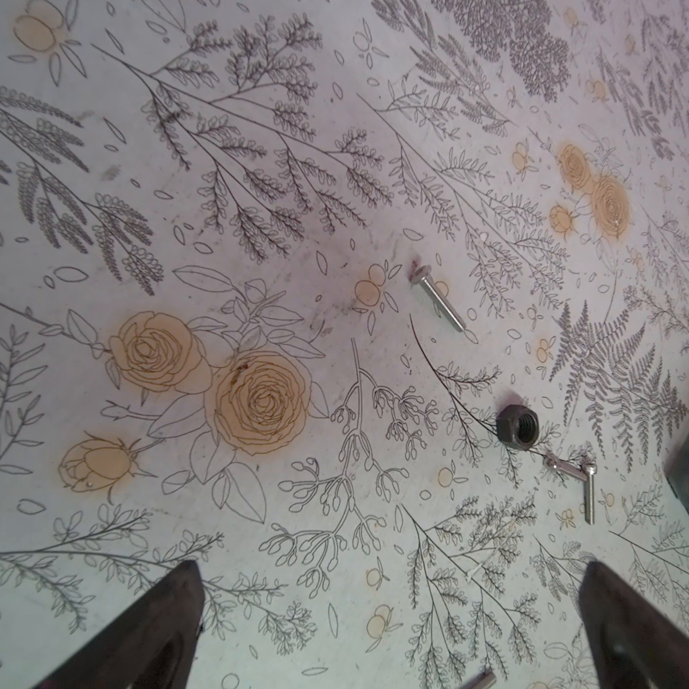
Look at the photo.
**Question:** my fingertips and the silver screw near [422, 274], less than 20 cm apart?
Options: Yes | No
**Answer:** Yes

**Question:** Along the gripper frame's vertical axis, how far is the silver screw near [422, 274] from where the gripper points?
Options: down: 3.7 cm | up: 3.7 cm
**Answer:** up: 3.7 cm

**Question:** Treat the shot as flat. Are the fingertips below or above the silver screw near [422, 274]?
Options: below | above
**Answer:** below

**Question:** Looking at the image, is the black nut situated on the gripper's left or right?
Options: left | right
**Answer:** right

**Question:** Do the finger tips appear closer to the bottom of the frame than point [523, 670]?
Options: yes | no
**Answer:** no

